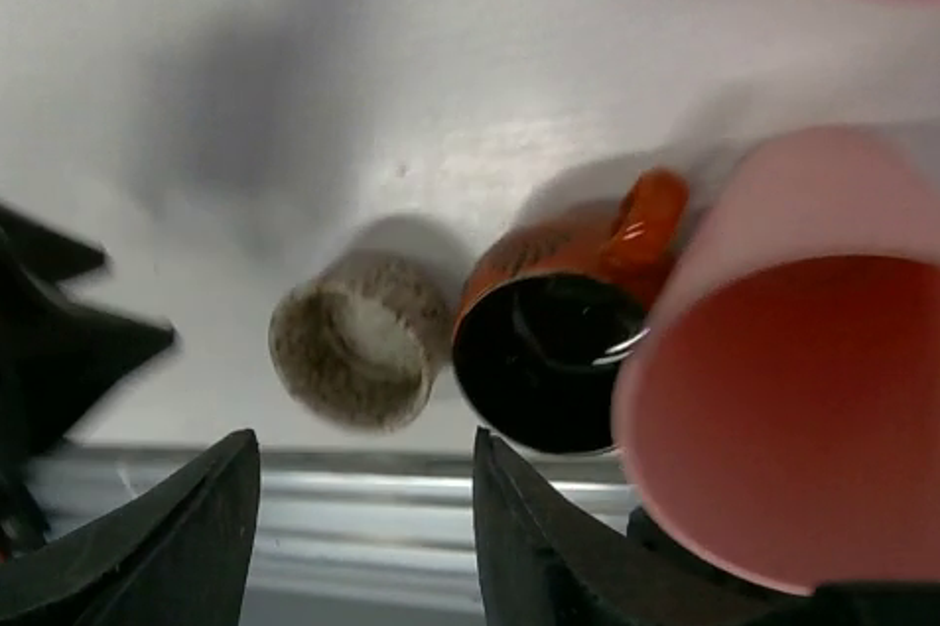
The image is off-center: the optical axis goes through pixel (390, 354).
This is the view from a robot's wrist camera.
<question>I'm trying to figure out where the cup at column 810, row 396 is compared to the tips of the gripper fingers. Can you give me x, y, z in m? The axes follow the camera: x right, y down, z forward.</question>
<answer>[0.125, -0.006, 0.070]</answer>
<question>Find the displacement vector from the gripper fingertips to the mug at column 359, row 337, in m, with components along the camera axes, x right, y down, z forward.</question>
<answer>[-0.008, -0.026, 0.201]</answer>
